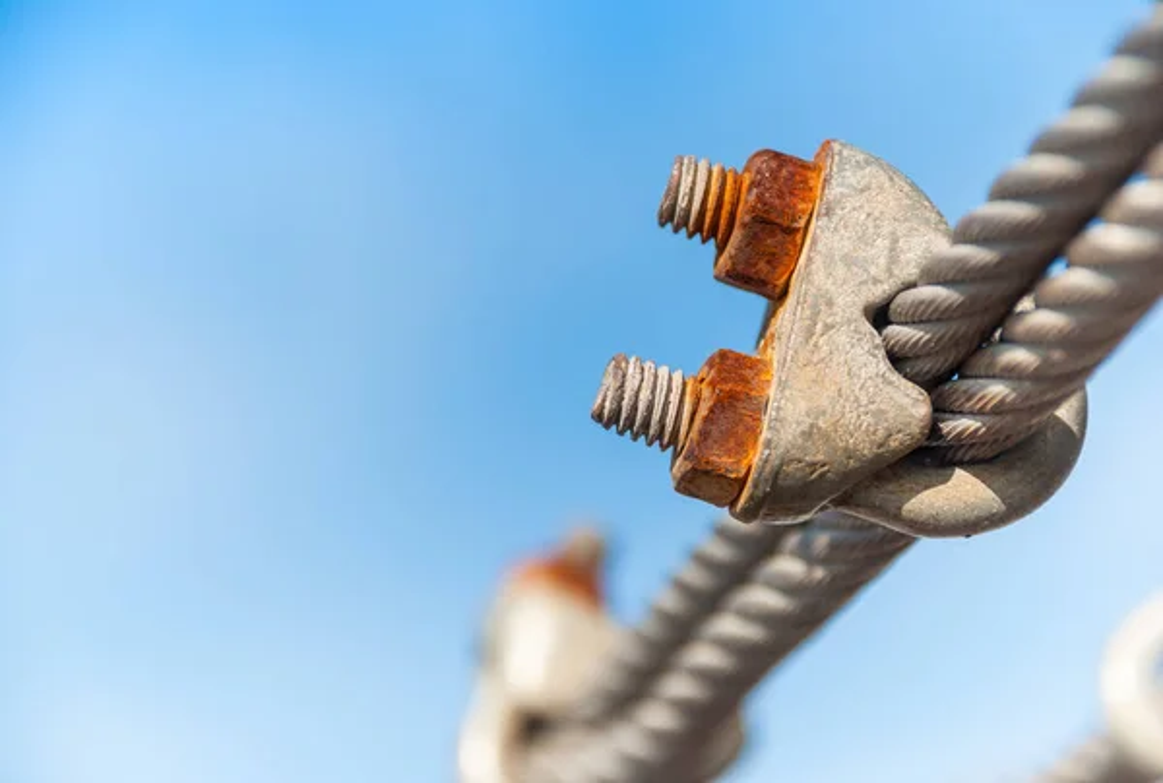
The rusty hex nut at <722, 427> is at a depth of 26.0 cm.
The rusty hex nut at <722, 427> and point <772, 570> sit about 8.2 cm from each other.
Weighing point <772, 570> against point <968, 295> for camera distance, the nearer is point <968, 295>.
